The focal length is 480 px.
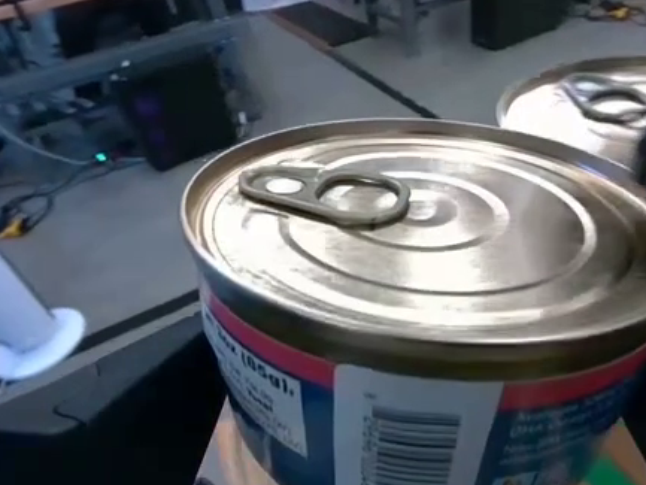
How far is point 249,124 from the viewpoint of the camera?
284.6 cm

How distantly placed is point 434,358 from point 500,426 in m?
0.016

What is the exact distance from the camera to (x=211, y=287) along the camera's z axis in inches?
2.96

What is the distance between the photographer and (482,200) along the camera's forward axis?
0.092m

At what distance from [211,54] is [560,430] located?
2643mm

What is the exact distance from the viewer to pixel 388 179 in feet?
0.313

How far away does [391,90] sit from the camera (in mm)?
2894

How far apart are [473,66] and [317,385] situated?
10.510 feet

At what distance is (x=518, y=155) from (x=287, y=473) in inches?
3.22

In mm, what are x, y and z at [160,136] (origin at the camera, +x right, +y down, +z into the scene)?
(-807, -533, 2527)

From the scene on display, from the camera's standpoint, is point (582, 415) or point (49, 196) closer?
point (582, 415)

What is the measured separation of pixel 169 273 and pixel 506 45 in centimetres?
251.7

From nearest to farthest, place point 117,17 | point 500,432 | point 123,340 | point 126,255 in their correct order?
point 500,432 < point 123,340 < point 126,255 < point 117,17

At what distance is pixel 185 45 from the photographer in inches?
96.17

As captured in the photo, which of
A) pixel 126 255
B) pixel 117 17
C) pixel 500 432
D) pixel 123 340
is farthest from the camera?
pixel 117 17

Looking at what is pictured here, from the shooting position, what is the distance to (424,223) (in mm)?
86

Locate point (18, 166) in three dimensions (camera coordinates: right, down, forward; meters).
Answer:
(-1.733, -0.438, 2.962)

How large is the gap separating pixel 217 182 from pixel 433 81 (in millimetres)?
3011

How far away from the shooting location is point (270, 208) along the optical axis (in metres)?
0.091

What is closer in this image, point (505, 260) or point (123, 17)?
point (505, 260)

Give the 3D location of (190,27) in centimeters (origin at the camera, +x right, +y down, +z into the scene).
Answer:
(-67.2, -110.3, 255.6)

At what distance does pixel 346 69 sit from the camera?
3.269 metres

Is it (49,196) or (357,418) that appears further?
(49,196)
